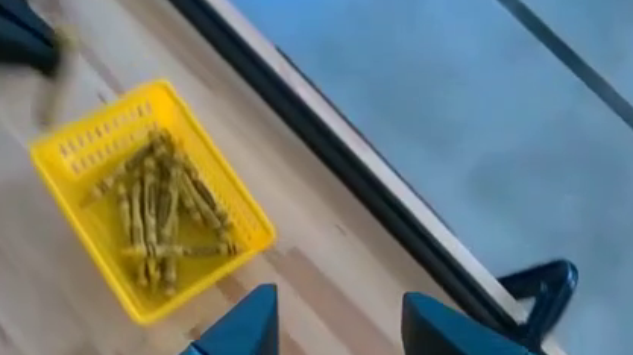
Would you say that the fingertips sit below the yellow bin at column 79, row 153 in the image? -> yes
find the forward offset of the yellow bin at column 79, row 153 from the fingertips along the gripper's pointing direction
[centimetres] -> 27.0 cm
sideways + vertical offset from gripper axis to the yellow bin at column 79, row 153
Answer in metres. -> 0.184 m left; 0.024 m down
